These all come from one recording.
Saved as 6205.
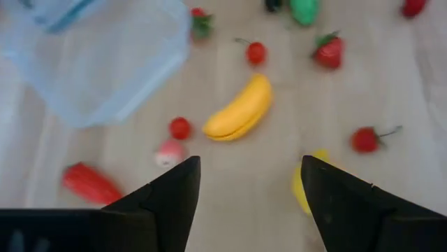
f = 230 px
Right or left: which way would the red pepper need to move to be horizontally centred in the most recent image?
right
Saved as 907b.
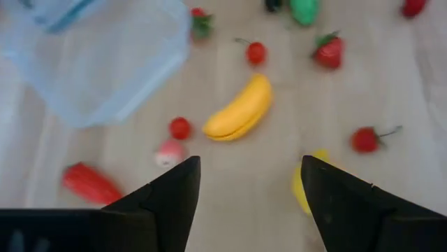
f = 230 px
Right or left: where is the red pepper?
left
